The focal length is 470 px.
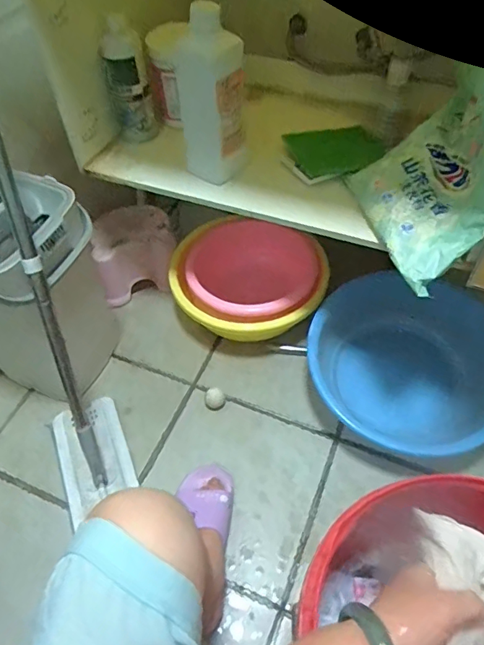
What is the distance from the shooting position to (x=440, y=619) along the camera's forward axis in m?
0.341

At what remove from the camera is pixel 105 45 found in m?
0.750

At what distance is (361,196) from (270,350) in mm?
420

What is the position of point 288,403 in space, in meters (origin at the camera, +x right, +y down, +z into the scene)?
(0.092, 0.161, 0.943)

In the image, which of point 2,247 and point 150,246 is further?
point 150,246

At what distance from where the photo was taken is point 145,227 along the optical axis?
106.2 cm

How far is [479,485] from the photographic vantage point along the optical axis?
1.560 ft

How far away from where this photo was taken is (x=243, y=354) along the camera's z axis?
1.014 m

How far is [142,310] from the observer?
3.592 feet

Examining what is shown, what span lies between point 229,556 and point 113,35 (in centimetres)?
85.0

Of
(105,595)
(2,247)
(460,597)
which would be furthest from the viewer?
(2,247)

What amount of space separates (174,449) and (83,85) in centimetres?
64.4

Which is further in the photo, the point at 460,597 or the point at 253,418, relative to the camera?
the point at 253,418

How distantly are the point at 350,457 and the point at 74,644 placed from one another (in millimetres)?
642

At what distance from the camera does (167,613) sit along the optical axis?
1.044 ft

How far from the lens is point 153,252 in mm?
1088

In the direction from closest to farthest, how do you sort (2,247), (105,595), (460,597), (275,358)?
(105,595) < (460,597) < (2,247) < (275,358)

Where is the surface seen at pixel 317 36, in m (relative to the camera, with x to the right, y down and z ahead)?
(0.155, -0.585, 0.969)

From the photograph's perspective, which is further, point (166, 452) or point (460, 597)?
point (166, 452)

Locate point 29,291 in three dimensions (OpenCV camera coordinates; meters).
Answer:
(-0.306, -0.044, 0.681)

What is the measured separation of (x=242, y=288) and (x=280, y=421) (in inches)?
16.12

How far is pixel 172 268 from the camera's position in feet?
3.385

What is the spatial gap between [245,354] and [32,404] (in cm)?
44.2
